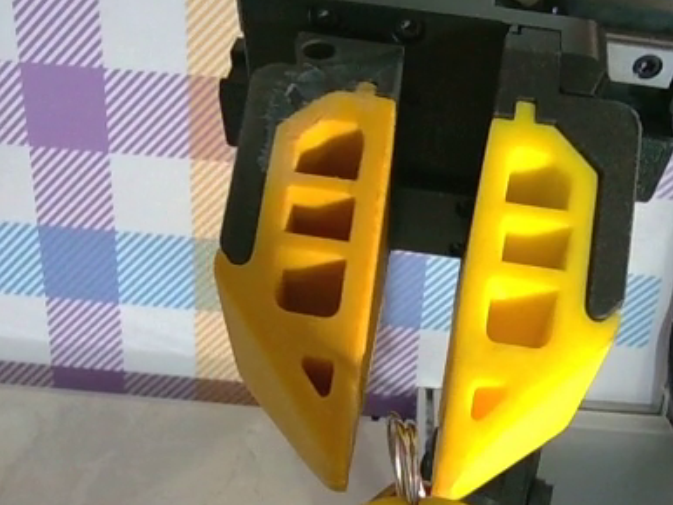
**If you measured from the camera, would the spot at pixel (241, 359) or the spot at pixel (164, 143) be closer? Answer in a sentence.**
The spot at pixel (241, 359) is closer.

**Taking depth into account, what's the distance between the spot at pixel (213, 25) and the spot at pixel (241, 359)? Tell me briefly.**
Around 26.0 inches, point to point.

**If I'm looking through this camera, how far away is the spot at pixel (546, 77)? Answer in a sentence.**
The camera is 4.8 inches from the spot at pixel (546, 77).

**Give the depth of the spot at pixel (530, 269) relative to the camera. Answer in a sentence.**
Its depth is about 4.2 inches.

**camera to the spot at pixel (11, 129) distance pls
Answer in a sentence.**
I'd say 30.7 inches.

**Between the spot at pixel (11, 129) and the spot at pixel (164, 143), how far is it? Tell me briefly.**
Approximately 6.6 inches.

